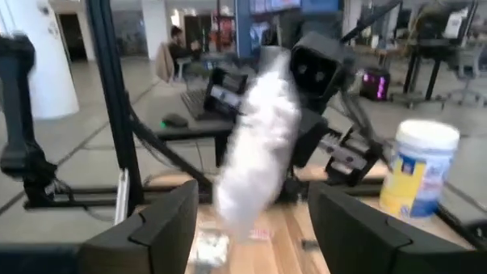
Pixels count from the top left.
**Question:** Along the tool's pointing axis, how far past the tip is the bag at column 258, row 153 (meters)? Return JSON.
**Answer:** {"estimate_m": 0.04}

